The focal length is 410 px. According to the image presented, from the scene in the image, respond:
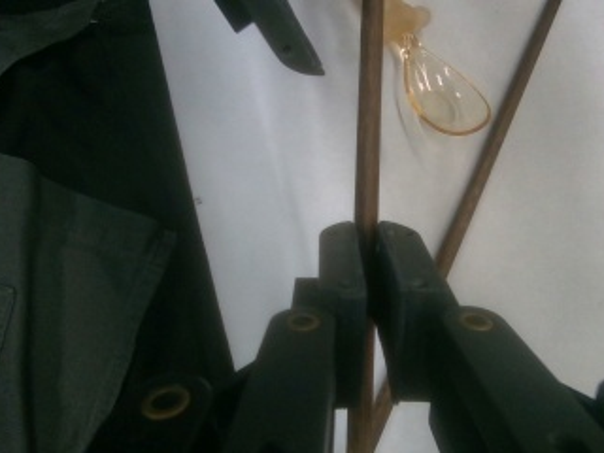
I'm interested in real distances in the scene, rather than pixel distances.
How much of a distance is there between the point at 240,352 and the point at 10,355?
12.7 cm

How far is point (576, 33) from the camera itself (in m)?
0.169

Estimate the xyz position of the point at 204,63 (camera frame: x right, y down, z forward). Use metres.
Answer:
(-0.040, -0.067, 0.172)

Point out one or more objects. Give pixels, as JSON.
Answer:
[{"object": "raised chopstick", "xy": [367, 121]}]

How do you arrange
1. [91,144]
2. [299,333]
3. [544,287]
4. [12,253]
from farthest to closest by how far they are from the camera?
[91,144] → [12,253] → [544,287] → [299,333]

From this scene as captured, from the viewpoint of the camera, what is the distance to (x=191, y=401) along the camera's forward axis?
0.180 ft

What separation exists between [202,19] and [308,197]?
0.086 m

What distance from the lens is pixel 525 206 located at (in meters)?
0.166

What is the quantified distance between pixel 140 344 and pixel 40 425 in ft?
0.199

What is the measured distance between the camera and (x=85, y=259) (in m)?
0.228

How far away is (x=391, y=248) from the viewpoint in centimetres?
8.3

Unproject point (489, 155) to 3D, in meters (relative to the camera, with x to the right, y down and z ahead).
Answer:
(0.079, -0.030, 0.167)

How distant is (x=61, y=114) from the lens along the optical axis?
0.239 m

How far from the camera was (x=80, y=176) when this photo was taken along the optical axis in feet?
0.779

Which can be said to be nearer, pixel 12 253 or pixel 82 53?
pixel 12 253

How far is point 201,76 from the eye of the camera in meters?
0.172

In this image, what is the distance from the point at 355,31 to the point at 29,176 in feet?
0.599

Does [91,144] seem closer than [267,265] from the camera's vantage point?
No
